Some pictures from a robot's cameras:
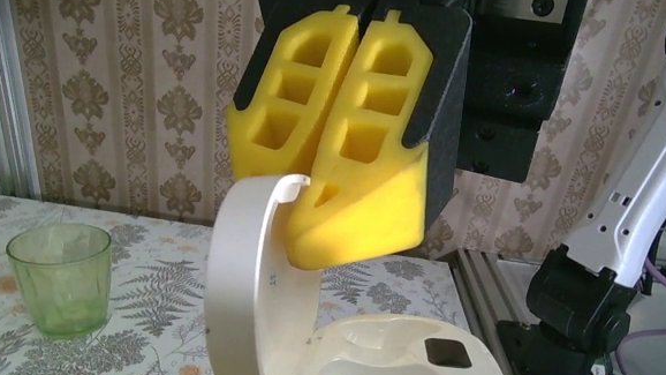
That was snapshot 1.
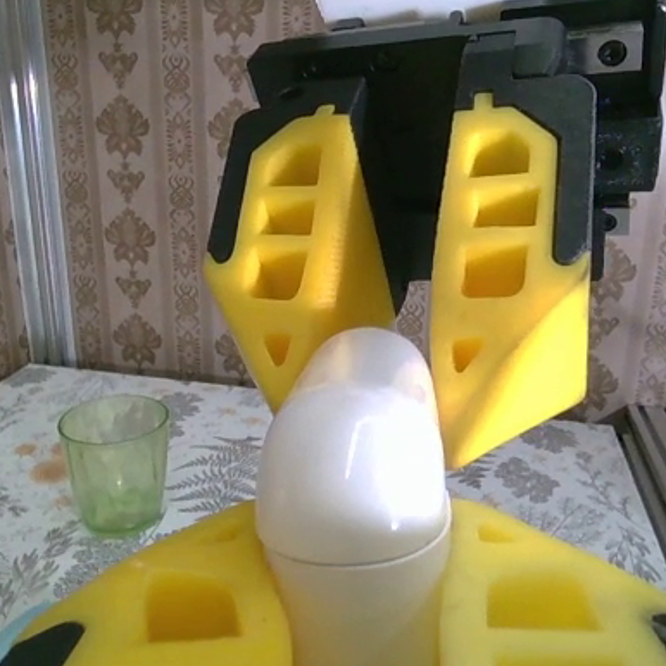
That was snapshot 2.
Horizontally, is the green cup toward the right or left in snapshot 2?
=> left
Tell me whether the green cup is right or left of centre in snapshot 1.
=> left
